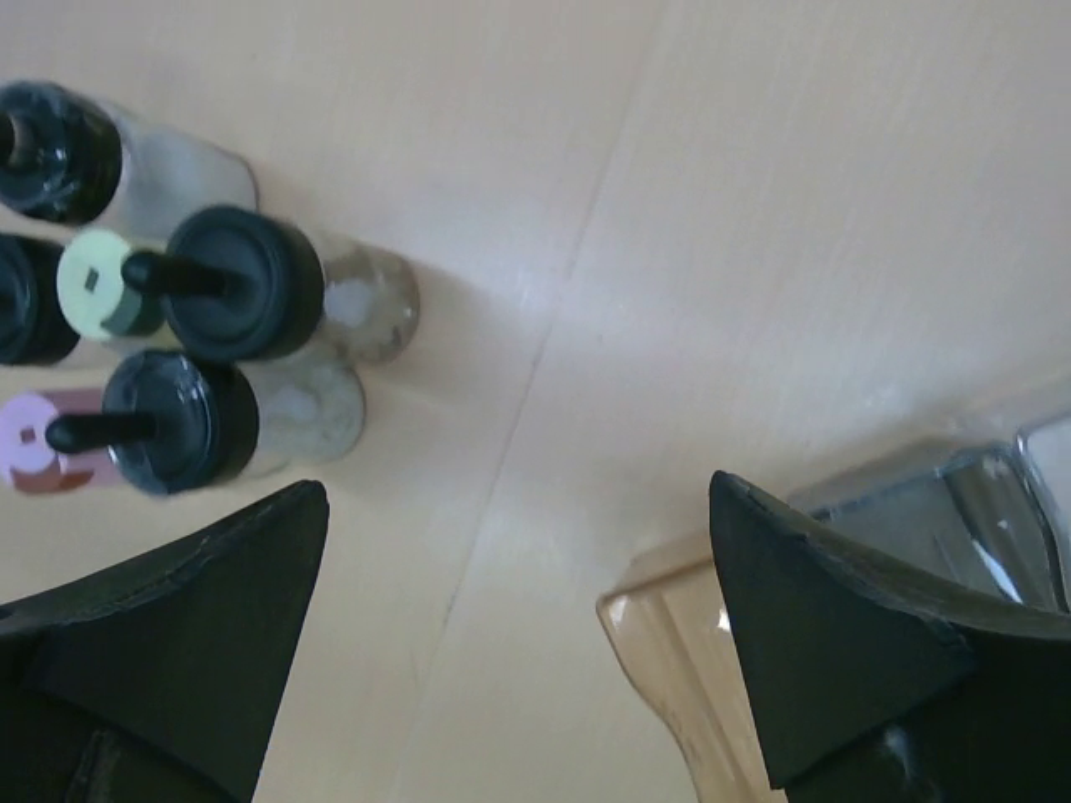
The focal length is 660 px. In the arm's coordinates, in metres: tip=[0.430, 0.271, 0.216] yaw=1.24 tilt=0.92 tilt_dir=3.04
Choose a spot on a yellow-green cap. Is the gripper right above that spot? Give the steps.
Yellow-green cap: at (102, 308)
Going straight down, the gripper lands at: (636, 450)
Error right in the picture: about -0.205 m
Error up in the picture: about 0.064 m
Picture right, in the arm's axes = (cos(yaw), sin(yaw)) = (cos(1.24), sin(1.24)) = (0.325, 0.946)
Picture up, in the arm's axes = (-sin(yaw), cos(yaw)) = (-0.946, 0.325)
Move = error right * picture right + error up * picture up = -0.205 * (0.325, 0.946) + 0.064 * (-0.946, 0.325) = (-0.127, -0.173) m
Target = tip + move = (0.430, 0.271) + (-0.127, -0.173) = (0.303, 0.098) m
Length of the move = sqrt((-0.127)^2 + (-0.173)^2) = 0.215 m
Lined up (within 0.02 m)? 0.215 >= 0.02, so no
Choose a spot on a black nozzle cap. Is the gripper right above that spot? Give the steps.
Black nozzle cap: at (76, 434)
Going straight down, the gripper lands at: (636, 450)
Error right in the picture: about -0.175 m
Error up in the picture: about 0.013 m
Picture right, in the arm's axes = (cos(yaw), sin(yaw)) = (cos(1.24), sin(1.24)) = (0.325, 0.946)
Picture up, in the arm's axes = (-sin(yaw), cos(yaw)) = (-0.946, 0.325)
Move = error right * picture right + error up * picture up = -0.175 * (0.325, 0.946) + 0.013 * (-0.946, 0.325) = (-0.069, -0.161) m
Target = tip + move = (0.430, 0.271) + (-0.069, -0.161) = (0.361, 0.110) m
Length of the move = sqrt((-0.069)^2 + (-0.161)^2) = 0.175 m
Lined up (within 0.02 m)? 0.175 >= 0.02, so no
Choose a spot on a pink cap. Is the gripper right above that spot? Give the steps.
Pink cap: at (30, 467)
Going straight down, the gripper lands at: (636, 450)
Error right in the picture: about -0.255 m
Error up in the picture: about -0.004 m
Picture right, in the arm's axes = (cos(yaw), sin(yaw)) = (cos(1.24), sin(1.24)) = (0.325, 0.946)
Picture up, in the arm's axes = (-sin(yaw), cos(yaw)) = (-0.946, 0.325)
Move = error right * picture right + error up * picture up = -0.255 * (0.325, 0.946) + (-0.004) * (-0.946, 0.325) = (-0.079, -0.243) m
Target = tip + move = (0.430, 0.271) + (-0.079, -0.243) = (0.351, 0.028) m
Length of the move = sqrt((-0.079)^2 + (-0.243)^2) = 0.256 m
Lined up (within 0.02 m)? 0.256 >= 0.02, so no
